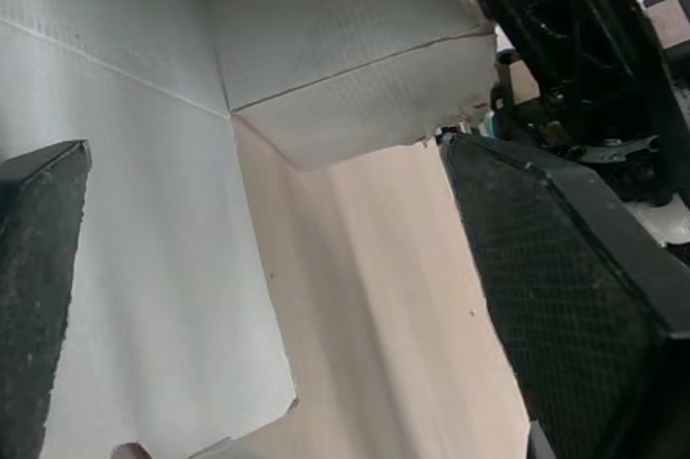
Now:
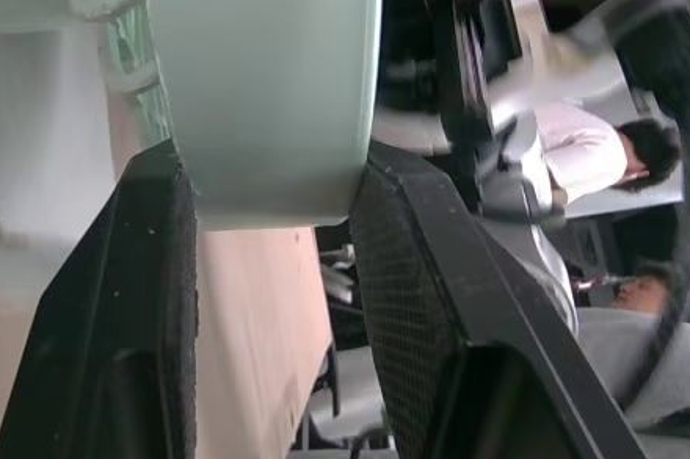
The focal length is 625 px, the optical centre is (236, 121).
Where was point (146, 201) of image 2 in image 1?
on the gripper
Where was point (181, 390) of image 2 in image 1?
on the gripper
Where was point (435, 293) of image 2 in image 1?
on the gripper
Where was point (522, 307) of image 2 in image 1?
on the gripper
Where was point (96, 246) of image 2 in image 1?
on the gripper
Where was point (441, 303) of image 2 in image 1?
on the gripper
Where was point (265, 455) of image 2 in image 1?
out of view
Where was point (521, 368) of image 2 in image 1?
on the gripper
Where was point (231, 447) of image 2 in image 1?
out of view
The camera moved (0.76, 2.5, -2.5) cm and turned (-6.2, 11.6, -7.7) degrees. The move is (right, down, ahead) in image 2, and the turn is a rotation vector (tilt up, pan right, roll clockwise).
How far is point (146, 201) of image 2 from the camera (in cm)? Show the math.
Same point in image 1: it moves with the camera, so can't triangulate
Estimated depth ≈ 7.4 cm
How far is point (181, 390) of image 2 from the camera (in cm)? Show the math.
Same point in image 1: it moves with the camera, so can't triangulate
Estimated depth ≈ 6.3 cm
